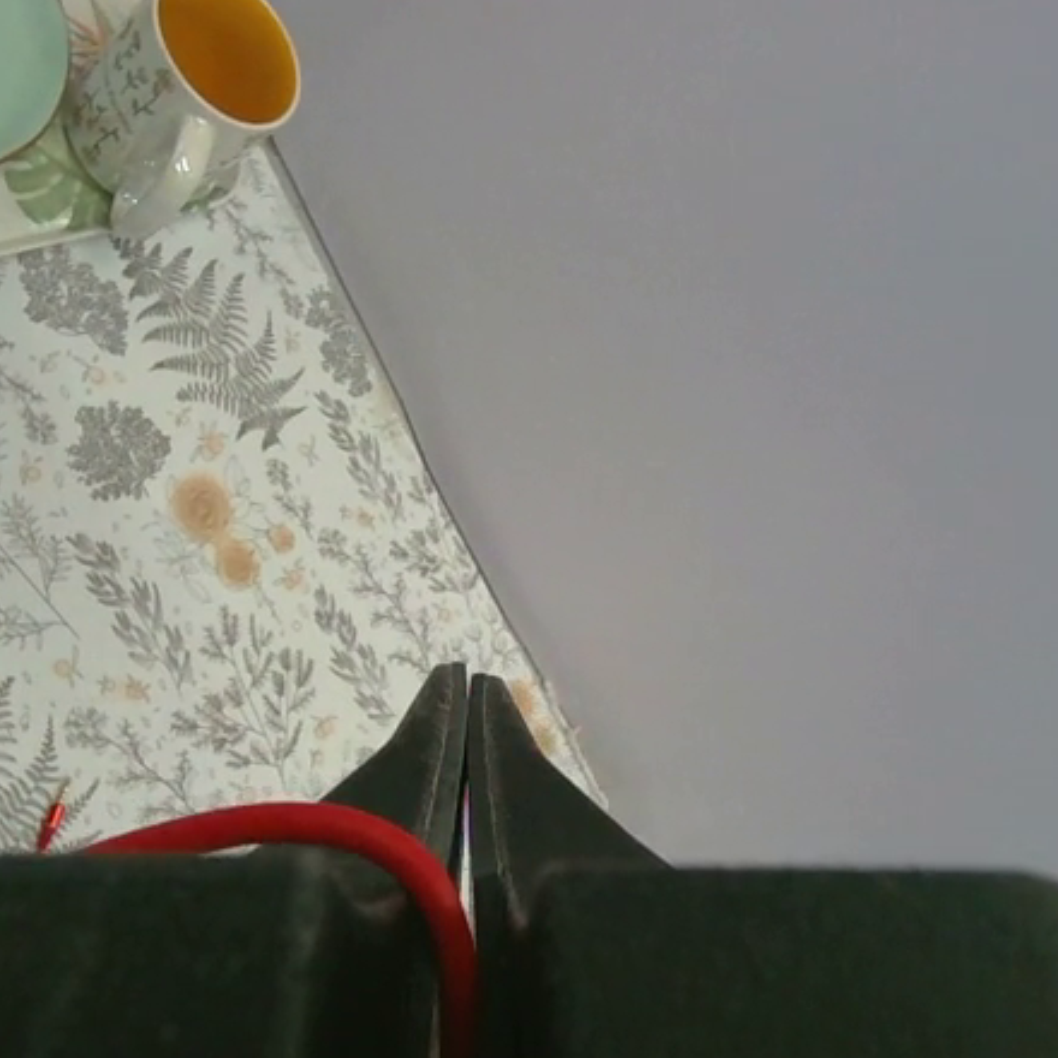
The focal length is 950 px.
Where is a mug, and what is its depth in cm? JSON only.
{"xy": [150, 109], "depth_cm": 49.0}
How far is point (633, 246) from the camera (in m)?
0.557
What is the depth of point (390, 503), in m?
0.682
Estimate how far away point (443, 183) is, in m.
0.614
